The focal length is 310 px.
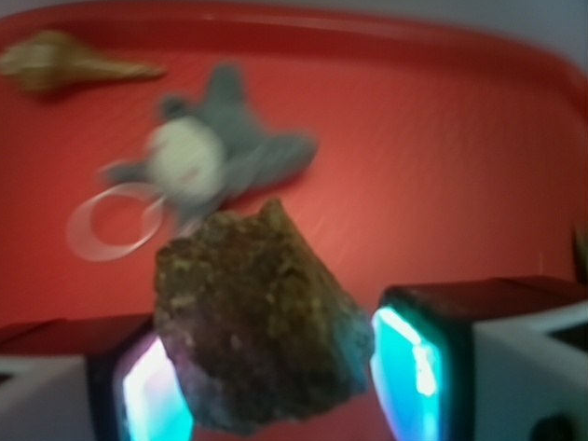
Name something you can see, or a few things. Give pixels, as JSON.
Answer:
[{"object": "rock", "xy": [262, 324]}]

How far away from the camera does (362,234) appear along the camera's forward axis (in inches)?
5.98

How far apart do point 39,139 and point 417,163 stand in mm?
206

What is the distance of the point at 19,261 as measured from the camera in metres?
0.142

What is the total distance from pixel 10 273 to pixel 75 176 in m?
0.060

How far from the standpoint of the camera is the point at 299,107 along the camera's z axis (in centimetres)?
16.2

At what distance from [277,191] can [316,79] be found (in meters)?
0.067

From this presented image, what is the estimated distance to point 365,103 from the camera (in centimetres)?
16.5

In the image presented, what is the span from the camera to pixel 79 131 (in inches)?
6.21

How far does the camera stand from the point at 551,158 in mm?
166

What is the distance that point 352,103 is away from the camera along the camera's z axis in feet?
0.541

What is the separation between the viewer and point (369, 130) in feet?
0.534

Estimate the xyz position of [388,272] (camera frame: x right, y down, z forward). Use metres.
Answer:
(0.045, 0.025, 0.148)

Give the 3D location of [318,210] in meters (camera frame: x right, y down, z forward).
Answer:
(0.012, -0.005, 0.152)

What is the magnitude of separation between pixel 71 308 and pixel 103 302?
1.7 cm
